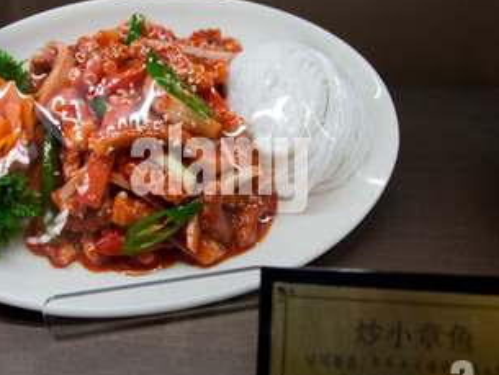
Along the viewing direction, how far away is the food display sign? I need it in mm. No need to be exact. 429
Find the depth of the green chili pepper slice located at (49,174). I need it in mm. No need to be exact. 569
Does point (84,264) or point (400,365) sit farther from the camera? point (84,264)
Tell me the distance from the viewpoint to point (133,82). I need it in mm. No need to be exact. 581
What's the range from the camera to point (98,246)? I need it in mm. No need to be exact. 556
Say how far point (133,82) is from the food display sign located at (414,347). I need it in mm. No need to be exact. 246
